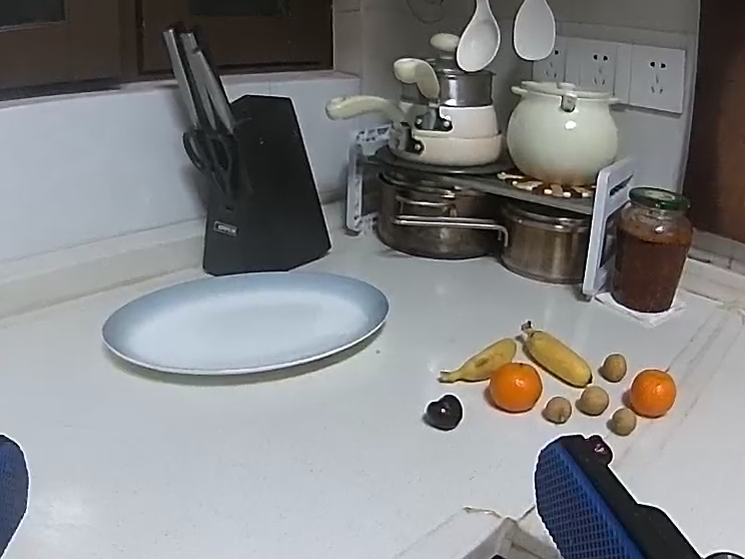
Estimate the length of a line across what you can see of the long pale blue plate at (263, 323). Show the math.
Real size ≈ 30.5 cm
Opposite edges: (102, 336), (386, 312)
Size in pixels = √((386 − 102)² + (336 − 312)²) = 285 px
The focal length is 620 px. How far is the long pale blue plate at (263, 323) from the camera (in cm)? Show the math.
Depth = focal length × real size / size in pixels = 620 × 30.5 / 285 = 66.4 cm
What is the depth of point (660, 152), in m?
0.749
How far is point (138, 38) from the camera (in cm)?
79.2
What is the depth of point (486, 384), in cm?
55.3
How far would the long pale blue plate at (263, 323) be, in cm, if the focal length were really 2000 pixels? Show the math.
Depth = focal length × real size / size in pixels = 2000 × 30.5 / 285 = 214.0 cm
